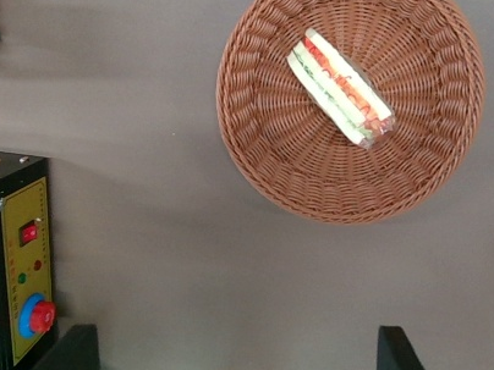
Could you say which is larger in real life, the basket @ (275, 138) or the sandwich?
[A] the sandwich [B] the basket
B
Toward the sandwich @ (340, 90), how far does the basket @ (275, 138) need to go in each camera direction: left/right, up/down, forward/back?
[A] 7 cm left, 4 cm down and 11 cm back [B] 7 cm left, 4 cm up and 11 cm back [C] 7 cm right, 4 cm down and 11 cm back [D] 7 cm right, 4 cm up and 11 cm back
D
